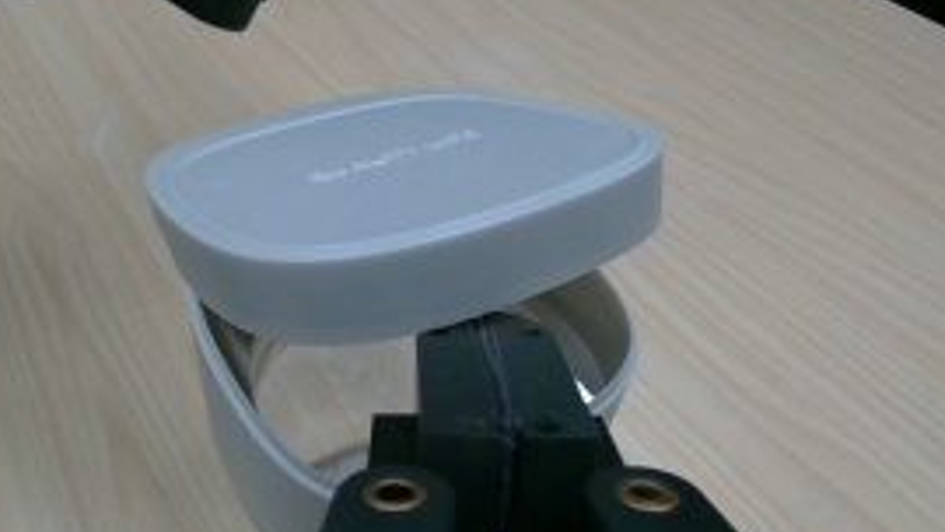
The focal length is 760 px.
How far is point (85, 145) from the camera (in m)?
0.33
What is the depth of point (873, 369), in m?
0.27
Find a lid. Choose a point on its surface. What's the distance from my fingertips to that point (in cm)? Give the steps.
Where the fingertips would meet: at (471, 368), depth ≈ 11.2 cm
Lid: at (369, 215), depth ≈ 10.3 cm
Forward = object depth − fingertip depth = 10.3 − 11.2 = -0.9 cm
Right of the fingertips ≈ -1.5 cm
Down from the fingertips ≈ -2.1 cm
Total distance = √(forward² + right² + down²) = √((-0.9)² + (-1.5)² + (-2.1)²) = 2.7 cm
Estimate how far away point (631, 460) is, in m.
0.24
